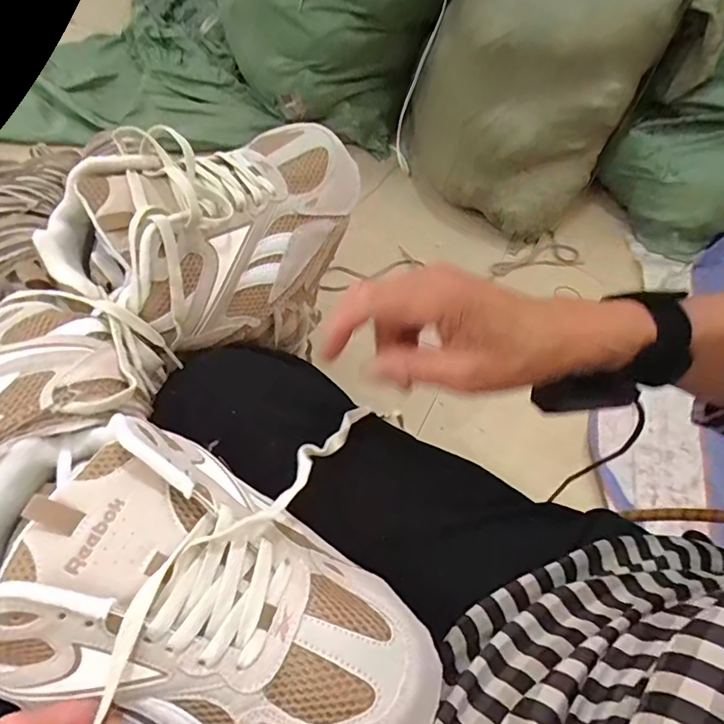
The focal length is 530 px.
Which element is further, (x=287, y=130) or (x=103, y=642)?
(x=287, y=130)

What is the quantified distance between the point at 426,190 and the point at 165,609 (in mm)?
1123

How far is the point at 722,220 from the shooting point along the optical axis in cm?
100.1

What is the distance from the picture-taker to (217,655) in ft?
0.753

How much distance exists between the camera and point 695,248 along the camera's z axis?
1043 mm

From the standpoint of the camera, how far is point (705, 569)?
309 millimetres

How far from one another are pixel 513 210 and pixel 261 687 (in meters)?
0.998

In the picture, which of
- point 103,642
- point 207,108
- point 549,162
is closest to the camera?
point 103,642

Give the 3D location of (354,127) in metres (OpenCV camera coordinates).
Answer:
(-0.018, -0.565, 1.272)

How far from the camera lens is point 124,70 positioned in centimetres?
150.2

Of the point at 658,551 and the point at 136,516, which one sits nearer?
the point at 136,516

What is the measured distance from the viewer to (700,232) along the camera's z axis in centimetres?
101.9

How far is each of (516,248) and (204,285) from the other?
838 mm

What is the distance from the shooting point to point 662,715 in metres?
0.181

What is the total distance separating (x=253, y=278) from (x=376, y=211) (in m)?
0.792

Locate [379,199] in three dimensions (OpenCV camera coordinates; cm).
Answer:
(3.7, -34.2, 110.9)

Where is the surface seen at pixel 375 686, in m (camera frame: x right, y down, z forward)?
(0.006, 0.144, 0.234)

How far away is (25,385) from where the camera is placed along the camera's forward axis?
28.2 cm

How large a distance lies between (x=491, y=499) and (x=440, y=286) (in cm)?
16.6

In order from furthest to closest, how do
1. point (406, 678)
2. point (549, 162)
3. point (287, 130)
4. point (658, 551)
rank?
point (549, 162)
point (287, 130)
point (658, 551)
point (406, 678)

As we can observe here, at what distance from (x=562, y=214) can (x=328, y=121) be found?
2.013 ft

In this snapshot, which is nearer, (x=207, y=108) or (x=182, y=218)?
(x=182, y=218)

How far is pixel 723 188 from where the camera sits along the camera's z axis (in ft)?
3.153
